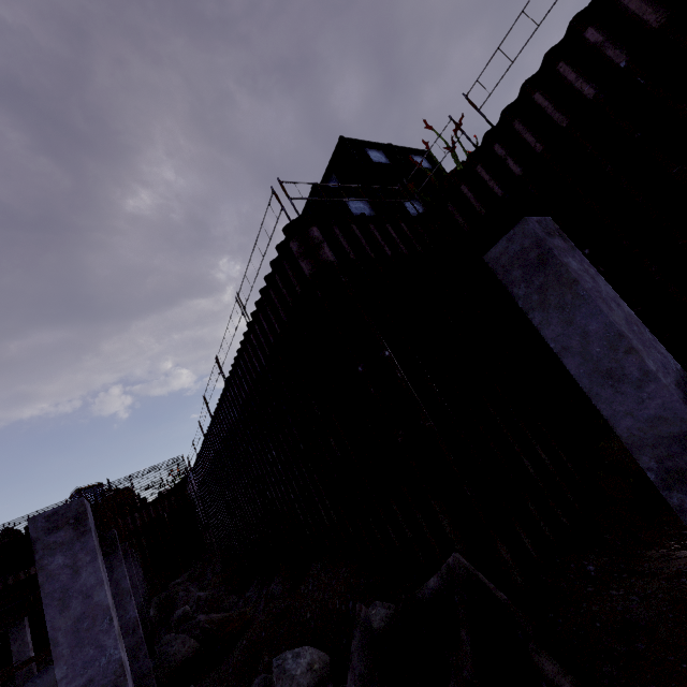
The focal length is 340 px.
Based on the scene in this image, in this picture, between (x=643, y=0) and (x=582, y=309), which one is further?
(x=643, y=0)

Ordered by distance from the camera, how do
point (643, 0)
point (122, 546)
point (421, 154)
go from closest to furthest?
point (643, 0) → point (122, 546) → point (421, 154)

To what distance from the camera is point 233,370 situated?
37.1 ft

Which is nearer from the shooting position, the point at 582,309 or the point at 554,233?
the point at 582,309

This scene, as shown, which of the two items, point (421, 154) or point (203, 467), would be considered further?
point (203, 467)

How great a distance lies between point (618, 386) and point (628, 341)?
1.48ft

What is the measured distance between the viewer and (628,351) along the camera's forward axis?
315cm

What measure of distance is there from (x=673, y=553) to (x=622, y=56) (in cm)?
739

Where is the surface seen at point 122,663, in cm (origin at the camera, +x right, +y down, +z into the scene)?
(-270, 392, 420)

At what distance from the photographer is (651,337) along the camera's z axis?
3.39 meters

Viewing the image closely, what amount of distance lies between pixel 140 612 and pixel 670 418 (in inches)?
612

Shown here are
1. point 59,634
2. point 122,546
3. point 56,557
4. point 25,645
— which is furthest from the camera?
point 25,645

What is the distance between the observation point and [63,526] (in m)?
4.60

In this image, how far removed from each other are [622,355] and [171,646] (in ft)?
40.9

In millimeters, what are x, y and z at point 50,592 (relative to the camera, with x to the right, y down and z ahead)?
(-3622, 3077, 4254)

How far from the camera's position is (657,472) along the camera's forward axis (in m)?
3.18

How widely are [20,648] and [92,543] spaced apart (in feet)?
67.9

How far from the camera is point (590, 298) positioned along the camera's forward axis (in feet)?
10.8

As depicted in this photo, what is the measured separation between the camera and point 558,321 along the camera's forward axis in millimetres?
3553

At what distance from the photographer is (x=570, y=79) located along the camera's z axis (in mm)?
5926

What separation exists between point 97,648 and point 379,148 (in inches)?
579

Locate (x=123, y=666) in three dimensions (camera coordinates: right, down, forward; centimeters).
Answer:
(-268, 394, 420)

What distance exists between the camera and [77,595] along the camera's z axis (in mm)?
4336
